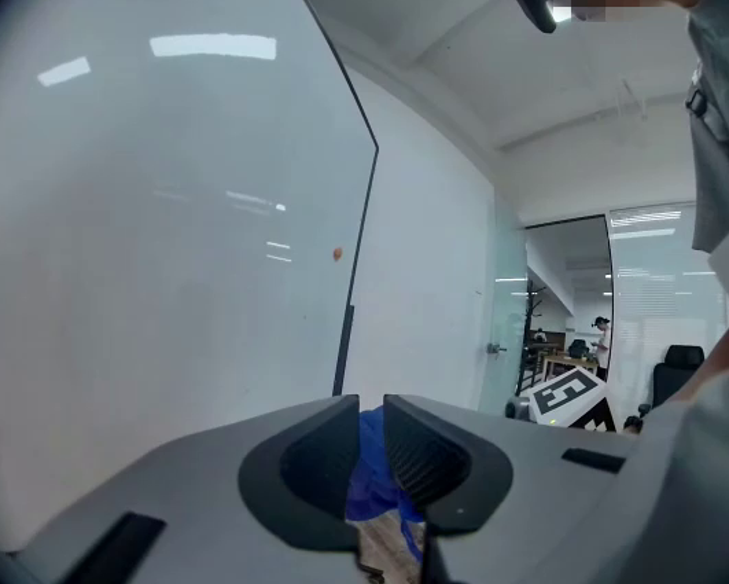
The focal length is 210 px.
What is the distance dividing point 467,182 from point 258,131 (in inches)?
64.85

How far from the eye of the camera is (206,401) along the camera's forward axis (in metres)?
0.222

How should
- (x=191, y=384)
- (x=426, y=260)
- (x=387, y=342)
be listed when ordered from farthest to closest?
1. (x=426, y=260)
2. (x=387, y=342)
3. (x=191, y=384)

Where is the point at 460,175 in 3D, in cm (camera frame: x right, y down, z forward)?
(72.8, -90.3, 137.6)

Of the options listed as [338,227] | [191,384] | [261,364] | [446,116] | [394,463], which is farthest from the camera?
[446,116]

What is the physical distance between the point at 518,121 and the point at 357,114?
2.590 m

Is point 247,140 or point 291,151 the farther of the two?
point 291,151

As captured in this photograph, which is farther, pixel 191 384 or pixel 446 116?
pixel 446 116

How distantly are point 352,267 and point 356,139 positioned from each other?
37.6 cm

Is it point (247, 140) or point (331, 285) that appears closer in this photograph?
point (247, 140)

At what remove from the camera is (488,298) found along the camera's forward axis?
1.456m

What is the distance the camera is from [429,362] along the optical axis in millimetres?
1076

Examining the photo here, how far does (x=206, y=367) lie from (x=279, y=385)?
16.1 cm

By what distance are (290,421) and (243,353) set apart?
0.263m

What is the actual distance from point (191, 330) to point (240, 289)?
0.289 feet

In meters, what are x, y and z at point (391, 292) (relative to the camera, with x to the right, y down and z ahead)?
(0.127, 0.000, 0.953)

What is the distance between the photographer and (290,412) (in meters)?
0.080

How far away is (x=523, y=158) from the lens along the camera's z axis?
1.912 meters

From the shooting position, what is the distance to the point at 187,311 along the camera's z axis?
0.665ft

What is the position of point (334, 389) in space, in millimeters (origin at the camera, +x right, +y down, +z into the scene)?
(-89, 282, 565)

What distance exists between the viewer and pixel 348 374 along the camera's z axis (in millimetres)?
782

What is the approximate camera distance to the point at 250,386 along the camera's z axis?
296 millimetres

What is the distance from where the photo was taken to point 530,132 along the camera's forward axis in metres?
1.596
